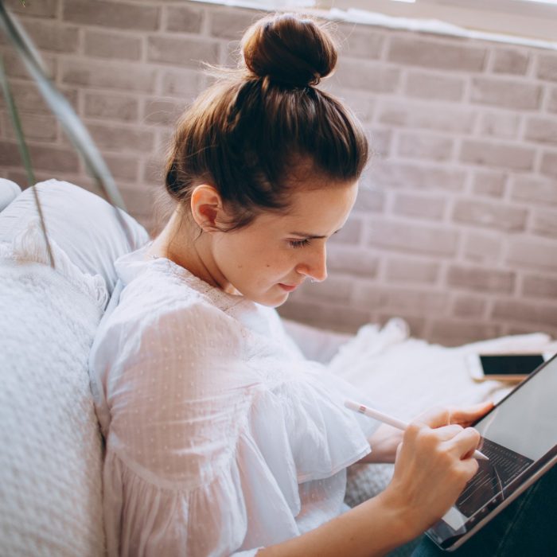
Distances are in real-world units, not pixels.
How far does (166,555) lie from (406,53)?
4.73 feet

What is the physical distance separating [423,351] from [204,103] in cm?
87

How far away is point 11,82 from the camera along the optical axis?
154cm

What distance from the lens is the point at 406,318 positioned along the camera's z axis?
185 centimetres

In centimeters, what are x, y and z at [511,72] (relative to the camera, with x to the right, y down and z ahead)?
(67, -59, 159)

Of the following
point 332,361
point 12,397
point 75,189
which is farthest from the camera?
point 332,361

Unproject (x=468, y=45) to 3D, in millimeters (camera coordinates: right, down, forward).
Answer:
(542, -665, 1576)

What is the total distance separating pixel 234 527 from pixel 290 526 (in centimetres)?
10

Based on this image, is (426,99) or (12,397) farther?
(426,99)

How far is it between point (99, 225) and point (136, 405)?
45cm

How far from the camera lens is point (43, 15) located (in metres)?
1.54

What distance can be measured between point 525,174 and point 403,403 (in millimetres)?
928

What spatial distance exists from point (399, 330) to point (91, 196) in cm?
88

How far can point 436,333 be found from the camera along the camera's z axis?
1856 mm

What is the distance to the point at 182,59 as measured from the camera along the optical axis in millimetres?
1592

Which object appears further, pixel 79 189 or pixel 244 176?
pixel 79 189

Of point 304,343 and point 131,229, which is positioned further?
point 304,343

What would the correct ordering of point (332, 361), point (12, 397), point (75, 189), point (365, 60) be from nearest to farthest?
point (12, 397), point (75, 189), point (332, 361), point (365, 60)

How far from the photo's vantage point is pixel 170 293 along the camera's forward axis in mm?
717

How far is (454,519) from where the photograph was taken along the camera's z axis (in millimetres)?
701

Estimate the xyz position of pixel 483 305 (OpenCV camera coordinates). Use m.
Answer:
(0.67, 0.09, 1.82)

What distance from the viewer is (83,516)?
60 centimetres

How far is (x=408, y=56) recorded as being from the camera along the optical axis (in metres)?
1.58
